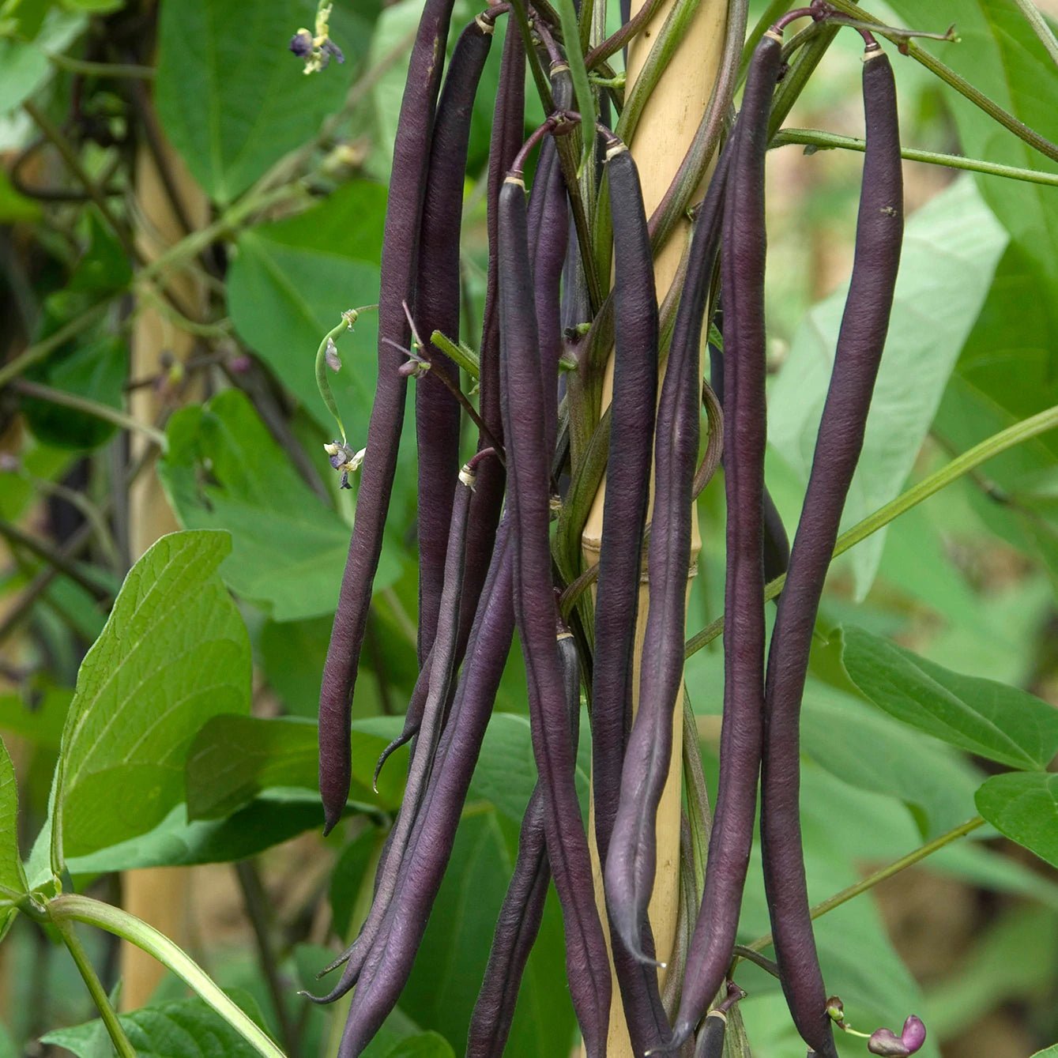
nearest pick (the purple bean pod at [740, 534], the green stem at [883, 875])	the purple bean pod
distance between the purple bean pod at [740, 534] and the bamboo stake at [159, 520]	30.7 cm
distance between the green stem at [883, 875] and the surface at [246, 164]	27.9 cm
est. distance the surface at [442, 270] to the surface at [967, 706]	13.8 cm
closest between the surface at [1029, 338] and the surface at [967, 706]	the surface at [967, 706]
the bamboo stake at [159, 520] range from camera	56.2 cm
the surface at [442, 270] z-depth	31.5 cm
